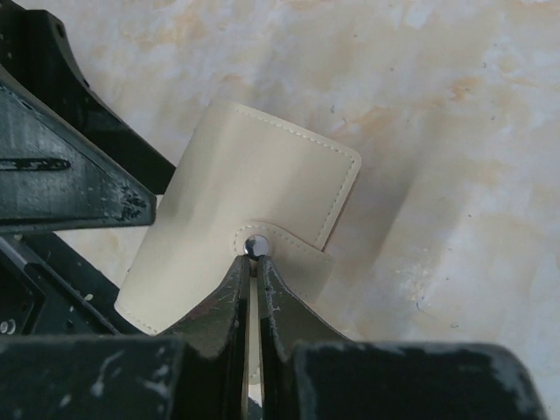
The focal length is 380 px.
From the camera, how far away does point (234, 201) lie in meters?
0.153

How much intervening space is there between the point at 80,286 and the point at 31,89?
0.178 m

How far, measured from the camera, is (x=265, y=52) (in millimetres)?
269

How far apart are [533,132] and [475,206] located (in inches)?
1.73

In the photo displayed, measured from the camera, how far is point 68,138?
0.422 feet

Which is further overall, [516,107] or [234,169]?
[516,107]

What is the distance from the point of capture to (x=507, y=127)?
7.52 inches

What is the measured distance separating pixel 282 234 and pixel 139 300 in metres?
0.066

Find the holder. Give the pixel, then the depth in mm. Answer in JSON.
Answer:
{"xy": [245, 193], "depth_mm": 153}

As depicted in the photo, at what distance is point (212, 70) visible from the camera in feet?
0.945

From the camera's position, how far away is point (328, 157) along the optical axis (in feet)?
0.501

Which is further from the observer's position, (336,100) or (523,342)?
(336,100)

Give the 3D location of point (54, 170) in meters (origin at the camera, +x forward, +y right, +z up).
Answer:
(0.130, -0.080, 0.014)

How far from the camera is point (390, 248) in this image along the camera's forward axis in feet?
0.667

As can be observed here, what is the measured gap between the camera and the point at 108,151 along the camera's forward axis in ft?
0.675

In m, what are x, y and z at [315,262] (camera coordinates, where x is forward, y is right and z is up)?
(0.151, 0.014, -0.021)

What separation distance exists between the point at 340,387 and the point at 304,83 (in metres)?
0.239

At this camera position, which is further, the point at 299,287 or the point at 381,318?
the point at 381,318
